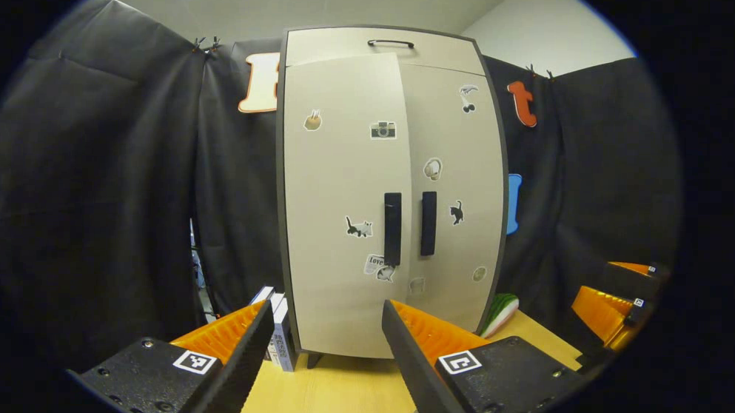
1. How far is the spot at column 286, row 257 from where the picture was taken?
448 mm
2. How far is the spot at column 311, row 56 from where the picture was taken?
423 mm
3. How far is the spot at column 203, row 348 from where the picture was taken?
70 mm
4. How far is the spot at column 509, row 88 from where the picture was taken?
855 mm
5. How far is the spot at column 530, row 234 from where the picture was taken?
961 mm
6. How far is the spot at column 227, row 146 from where the picture was taken?
718 mm
